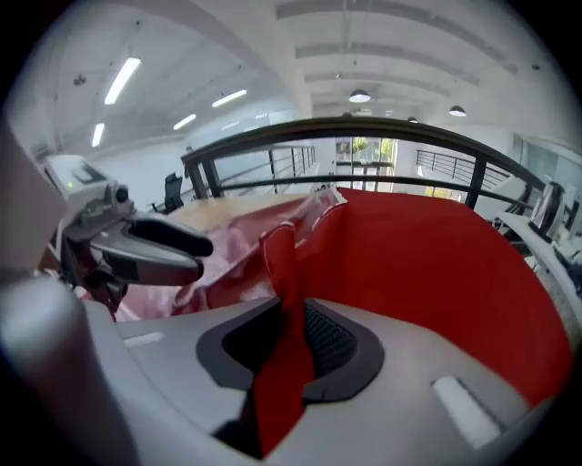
3D dist the surface at 213,149 to the surface at 382,276 (cm) = 78
the surface at 372,245 distance to camera (cm) = 22
real distance the surface at 228,218 to the surface at 372,245 (cm) = 36
camera depth of the surface at 327,130 (cm) = 43
